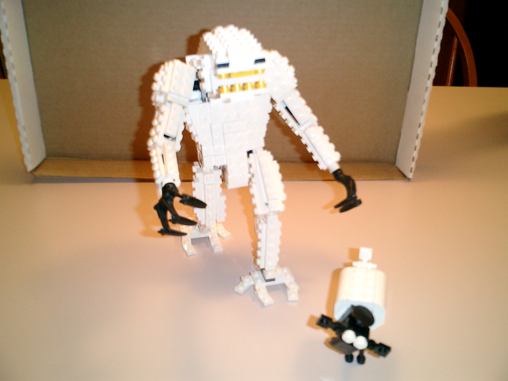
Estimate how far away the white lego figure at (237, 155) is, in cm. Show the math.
Edges: (242, 28), (242, 294)
Actual size ≈ 20.0 cm
Size in pixels = 294 - 28 = 266 px
Focal length ≈ 530 px
Depth = focal length · actual size / size in pixels = 530 · 20.0 / 266 = 39.8 cm
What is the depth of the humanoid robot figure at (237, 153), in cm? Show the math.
Edges: (242, 28), (242, 293)
Actual size ≈ 19.9 cm
Size in pixels = 293 - 28 = 265 px
Depth = focal length · actual size / size in pixels = 530 · 19.9 / 265 = 39.8 cm
